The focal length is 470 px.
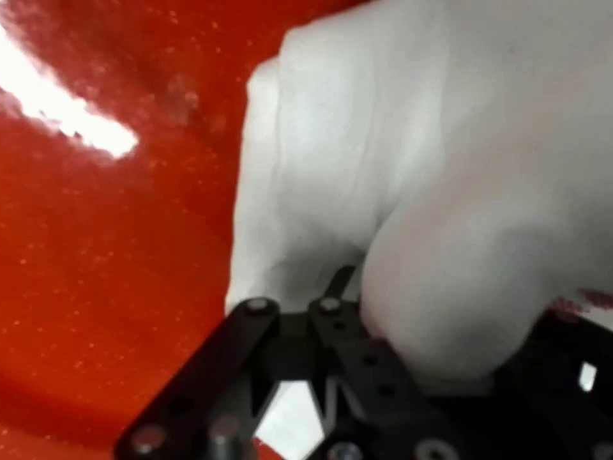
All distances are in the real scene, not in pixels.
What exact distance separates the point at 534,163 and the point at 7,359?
183 millimetres

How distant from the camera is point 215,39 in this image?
13.2 centimetres

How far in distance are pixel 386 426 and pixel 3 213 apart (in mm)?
132

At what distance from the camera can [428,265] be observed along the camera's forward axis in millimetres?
102

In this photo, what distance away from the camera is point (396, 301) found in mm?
109

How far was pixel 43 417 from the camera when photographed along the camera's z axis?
187 millimetres

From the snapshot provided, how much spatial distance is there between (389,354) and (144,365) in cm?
11.7

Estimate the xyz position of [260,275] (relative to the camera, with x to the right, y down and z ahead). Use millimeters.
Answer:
(-15, 15, 158)

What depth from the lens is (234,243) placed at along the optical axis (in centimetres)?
15.9

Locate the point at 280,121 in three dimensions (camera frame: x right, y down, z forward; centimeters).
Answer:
(-0.8, -3.1, 13.4)

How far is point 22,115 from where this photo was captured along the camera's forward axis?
13.3 centimetres

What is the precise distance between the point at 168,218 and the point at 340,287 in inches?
2.38

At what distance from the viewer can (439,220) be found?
103 millimetres

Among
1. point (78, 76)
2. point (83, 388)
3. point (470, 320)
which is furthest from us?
point (83, 388)

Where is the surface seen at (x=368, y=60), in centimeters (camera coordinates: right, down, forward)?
(1.7, -4.6, 12.6)

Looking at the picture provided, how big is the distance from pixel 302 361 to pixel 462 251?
52mm

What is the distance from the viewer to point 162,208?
0.499 feet

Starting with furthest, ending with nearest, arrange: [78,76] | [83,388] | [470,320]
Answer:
1. [83,388]
2. [78,76]
3. [470,320]

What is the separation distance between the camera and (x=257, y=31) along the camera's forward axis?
0.435 feet

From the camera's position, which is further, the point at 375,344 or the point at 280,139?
the point at 280,139

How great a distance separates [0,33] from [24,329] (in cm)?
9.8

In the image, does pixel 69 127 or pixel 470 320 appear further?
pixel 69 127

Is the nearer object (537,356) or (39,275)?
(537,356)
